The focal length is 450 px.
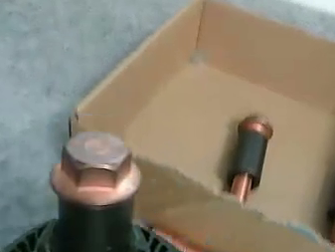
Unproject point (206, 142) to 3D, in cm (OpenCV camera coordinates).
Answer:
(2.4, 1.1, 28.3)

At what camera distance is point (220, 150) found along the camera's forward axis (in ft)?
0.922

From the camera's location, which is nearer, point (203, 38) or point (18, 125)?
point (18, 125)

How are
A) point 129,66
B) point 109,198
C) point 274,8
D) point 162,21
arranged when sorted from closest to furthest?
point 109,198
point 129,66
point 162,21
point 274,8

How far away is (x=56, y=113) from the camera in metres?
0.283

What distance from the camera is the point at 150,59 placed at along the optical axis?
0.896 ft

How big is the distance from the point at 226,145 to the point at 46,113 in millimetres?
115

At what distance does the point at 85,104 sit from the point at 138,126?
0.074 metres

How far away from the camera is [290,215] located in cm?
25.2

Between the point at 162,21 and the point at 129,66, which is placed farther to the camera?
the point at 162,21

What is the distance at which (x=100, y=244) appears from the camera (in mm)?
105

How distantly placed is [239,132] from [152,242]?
0.559 ft

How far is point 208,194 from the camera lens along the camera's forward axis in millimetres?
194

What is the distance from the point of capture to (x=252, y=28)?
31.4 centimetres

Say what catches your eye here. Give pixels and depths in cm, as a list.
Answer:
- sleeved bolt [95,172]: 9.8 cm

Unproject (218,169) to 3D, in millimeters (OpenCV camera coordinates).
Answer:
(30, 26, 268)

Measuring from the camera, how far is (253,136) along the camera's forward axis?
268 mm

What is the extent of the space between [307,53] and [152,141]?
11.9cm
